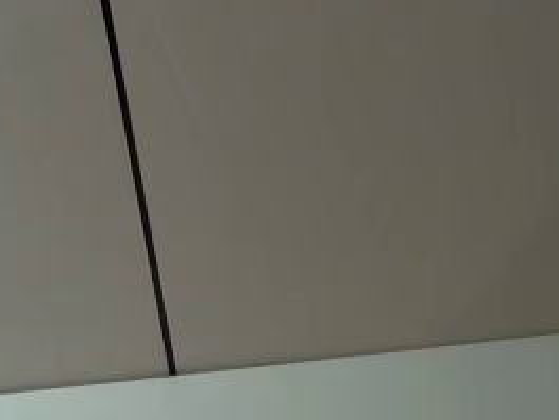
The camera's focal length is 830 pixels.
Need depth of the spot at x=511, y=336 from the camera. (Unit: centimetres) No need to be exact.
Maybe 50cm.
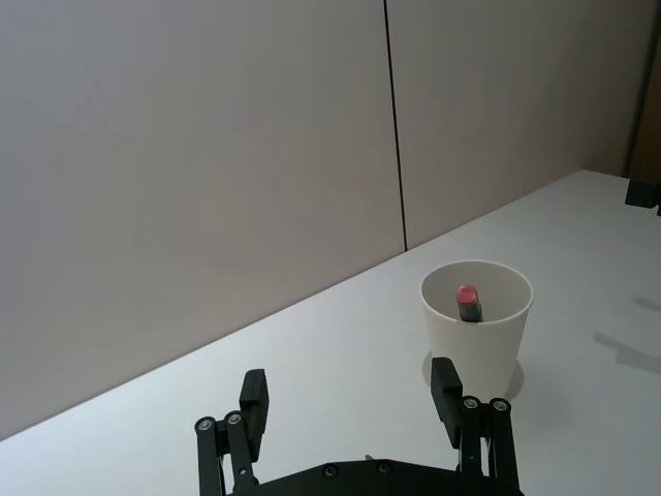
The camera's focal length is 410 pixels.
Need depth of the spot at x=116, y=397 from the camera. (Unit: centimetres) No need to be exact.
Maybe 43cm.
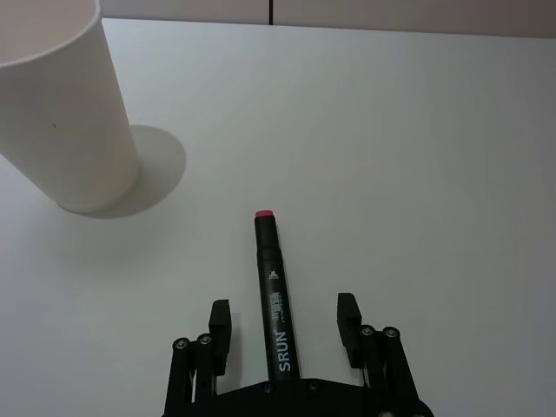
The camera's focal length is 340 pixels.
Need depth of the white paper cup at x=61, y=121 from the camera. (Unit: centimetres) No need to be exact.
Maybe 17cm.
